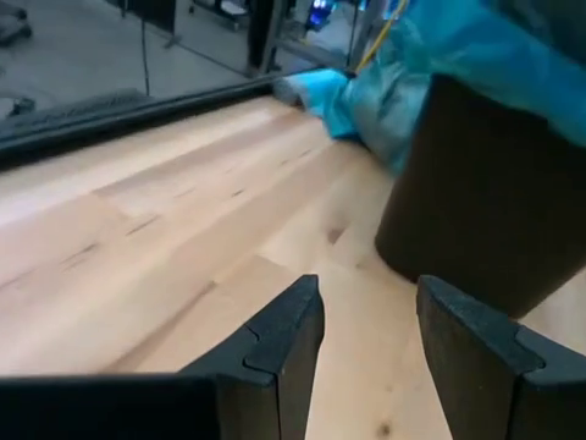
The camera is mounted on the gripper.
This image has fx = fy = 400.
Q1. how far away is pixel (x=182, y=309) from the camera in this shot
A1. around 9.5 inches

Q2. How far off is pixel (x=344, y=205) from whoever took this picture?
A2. around 14.9 inches

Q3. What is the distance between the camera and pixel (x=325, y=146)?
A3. around 18.8 inches

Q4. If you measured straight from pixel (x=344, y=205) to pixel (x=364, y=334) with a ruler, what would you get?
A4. around 5.9 inches

